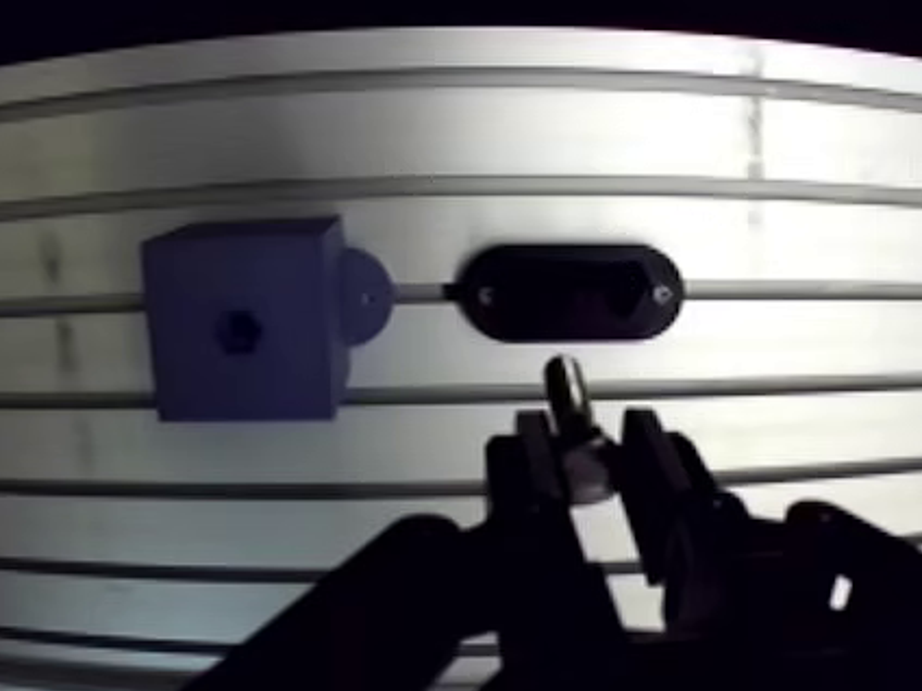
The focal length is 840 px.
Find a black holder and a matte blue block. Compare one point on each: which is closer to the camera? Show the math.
Black holder: at (572, 294), depth ≈ 37.7 cm
Matte blue block: at (244, 320), depth ≈ 32.7 cm
Depths: 32.7 < 37.7
Closer: matte blue block
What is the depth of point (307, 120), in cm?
36.8
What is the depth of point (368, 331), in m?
0.38
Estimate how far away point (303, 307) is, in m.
0.32
